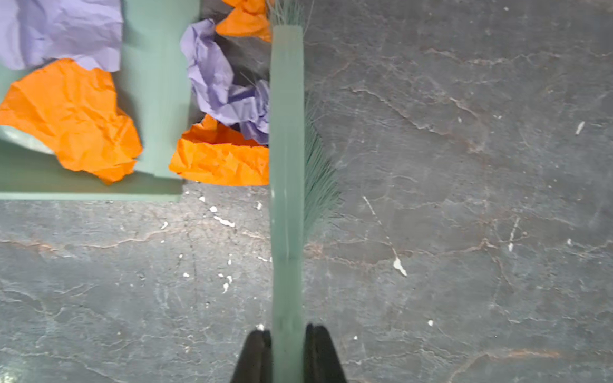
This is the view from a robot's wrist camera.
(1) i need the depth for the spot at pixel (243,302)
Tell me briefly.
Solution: 24.3 cm or so.
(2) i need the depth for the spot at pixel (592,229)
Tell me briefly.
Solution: 28.2 cm or so.
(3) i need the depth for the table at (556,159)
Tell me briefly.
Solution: 25.3 cm or so.
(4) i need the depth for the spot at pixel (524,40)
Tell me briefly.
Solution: 21.7 cm or so.
